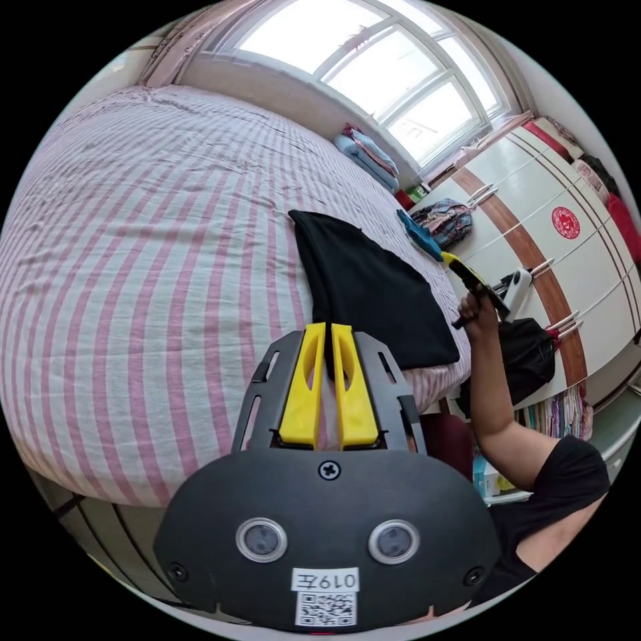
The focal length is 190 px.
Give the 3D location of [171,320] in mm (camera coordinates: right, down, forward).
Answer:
(-182, -5, 182)

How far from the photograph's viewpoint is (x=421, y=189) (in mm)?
2240

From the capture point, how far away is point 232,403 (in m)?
0.19

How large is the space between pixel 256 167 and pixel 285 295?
19.31 inches

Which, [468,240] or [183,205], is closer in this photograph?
[183,205]

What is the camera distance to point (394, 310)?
0.49m

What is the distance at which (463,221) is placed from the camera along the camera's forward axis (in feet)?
5.40

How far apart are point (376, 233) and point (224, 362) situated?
2.539 feet

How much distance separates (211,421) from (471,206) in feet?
9.66

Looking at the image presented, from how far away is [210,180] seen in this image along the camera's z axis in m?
0.31

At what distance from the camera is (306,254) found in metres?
0.37

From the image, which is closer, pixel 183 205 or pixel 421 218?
pixel 183 205

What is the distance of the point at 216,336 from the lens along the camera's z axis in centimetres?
21.2

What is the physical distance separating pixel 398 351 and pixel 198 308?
0.40 meters

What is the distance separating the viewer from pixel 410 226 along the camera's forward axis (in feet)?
3.54

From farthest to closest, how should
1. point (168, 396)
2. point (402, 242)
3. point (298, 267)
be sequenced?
point (402, 242) > point (298, 267) > point (168, 396)

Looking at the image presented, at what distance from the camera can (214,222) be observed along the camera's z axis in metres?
0.28

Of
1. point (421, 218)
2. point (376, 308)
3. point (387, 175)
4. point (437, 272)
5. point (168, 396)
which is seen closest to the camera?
point (168, 396)

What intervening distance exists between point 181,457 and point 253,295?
236mm

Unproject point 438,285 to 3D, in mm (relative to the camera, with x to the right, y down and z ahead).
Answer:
(697, -233, 997)

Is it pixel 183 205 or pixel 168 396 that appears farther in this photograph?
pixel 183 205

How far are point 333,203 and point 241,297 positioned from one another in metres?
0.56

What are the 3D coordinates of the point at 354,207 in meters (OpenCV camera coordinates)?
(0.138, -0.513, 0.728)
